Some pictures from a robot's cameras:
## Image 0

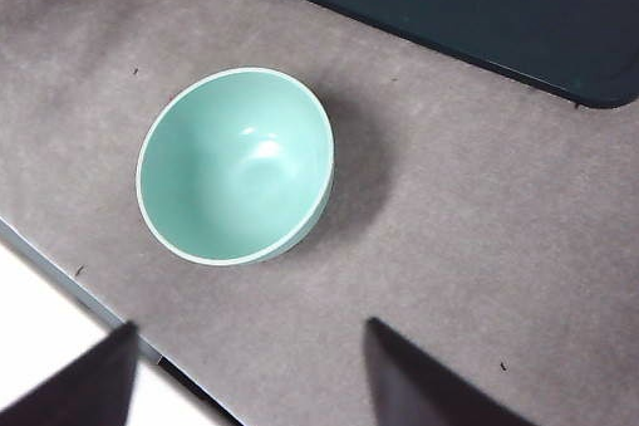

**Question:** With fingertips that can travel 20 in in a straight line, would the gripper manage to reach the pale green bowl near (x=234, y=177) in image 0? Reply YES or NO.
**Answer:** YES

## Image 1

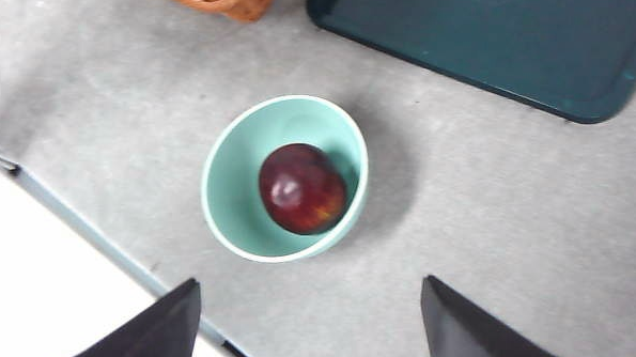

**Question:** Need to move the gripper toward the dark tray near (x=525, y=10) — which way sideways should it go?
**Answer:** right

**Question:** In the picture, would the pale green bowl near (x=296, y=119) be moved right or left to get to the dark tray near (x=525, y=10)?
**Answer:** right

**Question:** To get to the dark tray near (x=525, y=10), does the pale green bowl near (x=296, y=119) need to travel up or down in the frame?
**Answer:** up

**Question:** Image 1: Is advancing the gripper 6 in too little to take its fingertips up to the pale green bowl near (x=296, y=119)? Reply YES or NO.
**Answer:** YES

